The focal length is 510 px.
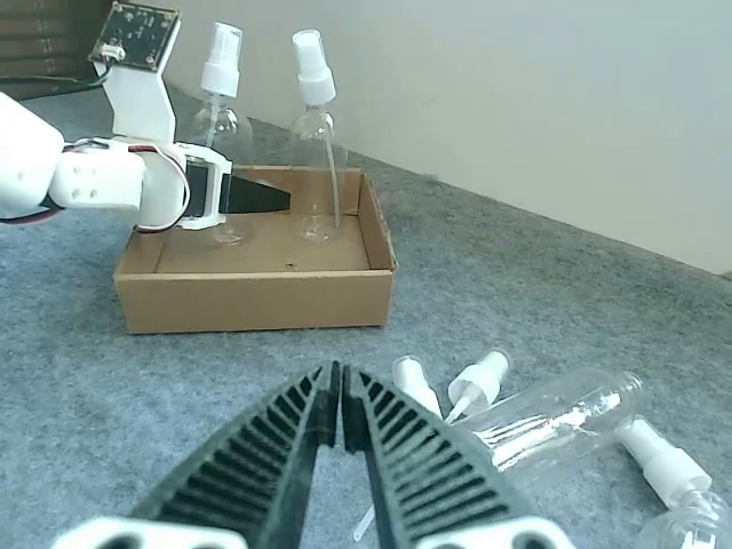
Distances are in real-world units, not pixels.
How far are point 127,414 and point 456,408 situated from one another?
0.538ft

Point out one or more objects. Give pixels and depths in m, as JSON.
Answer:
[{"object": "pale wall", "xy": [549, 103], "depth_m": 0.430}]

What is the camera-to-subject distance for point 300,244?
15.64 inches

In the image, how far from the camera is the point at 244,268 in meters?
0.37

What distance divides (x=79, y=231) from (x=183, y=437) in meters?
0.22

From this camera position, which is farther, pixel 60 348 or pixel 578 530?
pixel 60 348

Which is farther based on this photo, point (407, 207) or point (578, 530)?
point (407, 207)

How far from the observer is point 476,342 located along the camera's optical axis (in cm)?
32.2

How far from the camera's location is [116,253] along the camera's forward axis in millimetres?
369

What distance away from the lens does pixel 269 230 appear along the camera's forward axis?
1.350 feet

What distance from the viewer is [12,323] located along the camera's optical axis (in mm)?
301

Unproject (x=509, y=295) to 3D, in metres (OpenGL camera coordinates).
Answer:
(0.093, -0.015, -0.367)

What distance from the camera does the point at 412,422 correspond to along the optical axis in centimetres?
10.2

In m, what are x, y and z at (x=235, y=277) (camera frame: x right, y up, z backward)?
(-0.080, -0.001, -0.286)

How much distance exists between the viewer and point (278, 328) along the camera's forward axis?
1.029 ft

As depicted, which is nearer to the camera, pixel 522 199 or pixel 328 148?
pixel 328 148

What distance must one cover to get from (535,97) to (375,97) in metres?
0.16

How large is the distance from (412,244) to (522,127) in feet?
0.48
